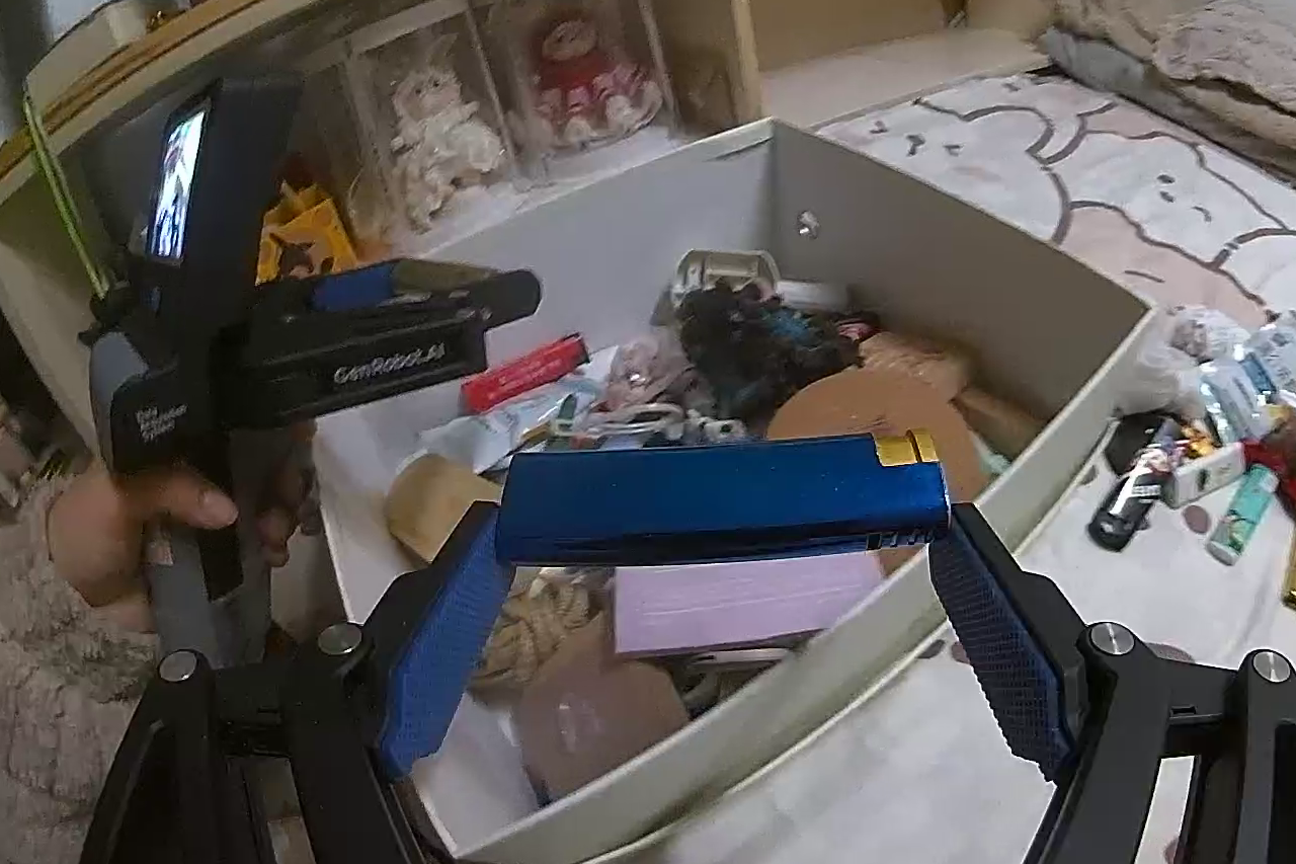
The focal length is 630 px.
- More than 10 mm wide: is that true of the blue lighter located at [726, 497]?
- yes
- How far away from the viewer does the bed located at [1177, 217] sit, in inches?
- roughly 19.1 in
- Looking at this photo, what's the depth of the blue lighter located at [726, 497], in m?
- roughly 0.105 m
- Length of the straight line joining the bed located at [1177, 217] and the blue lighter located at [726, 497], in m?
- roughly 0.599 m
